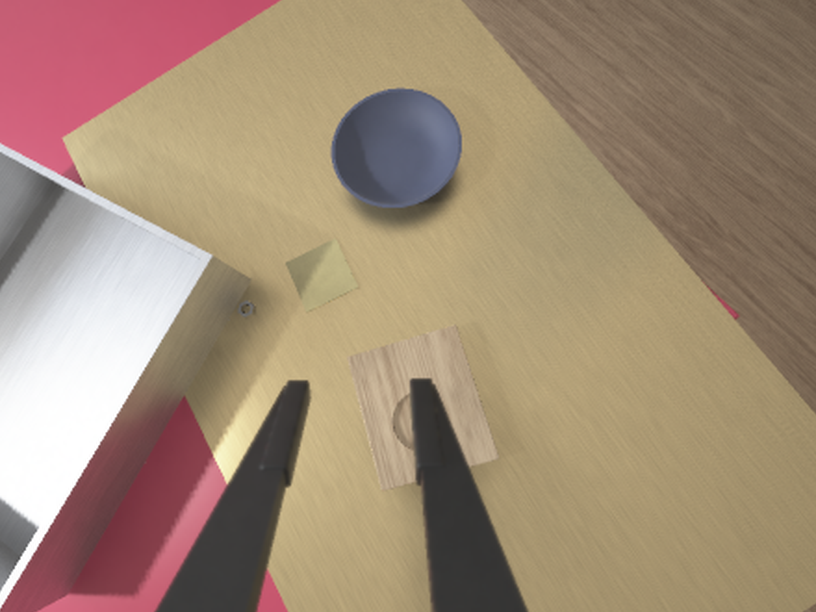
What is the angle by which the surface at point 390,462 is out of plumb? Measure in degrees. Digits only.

90

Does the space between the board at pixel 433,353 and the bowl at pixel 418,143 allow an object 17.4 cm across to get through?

No.

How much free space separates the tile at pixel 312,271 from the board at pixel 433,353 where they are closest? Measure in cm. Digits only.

5.3

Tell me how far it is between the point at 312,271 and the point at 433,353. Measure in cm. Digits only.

12.8

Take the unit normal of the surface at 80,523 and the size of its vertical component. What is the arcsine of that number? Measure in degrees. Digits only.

0

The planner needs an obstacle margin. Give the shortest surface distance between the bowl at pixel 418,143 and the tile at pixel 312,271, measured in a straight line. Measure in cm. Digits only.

4.1

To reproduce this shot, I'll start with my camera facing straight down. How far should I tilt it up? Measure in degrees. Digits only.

12

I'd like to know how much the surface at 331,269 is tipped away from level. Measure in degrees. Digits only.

0

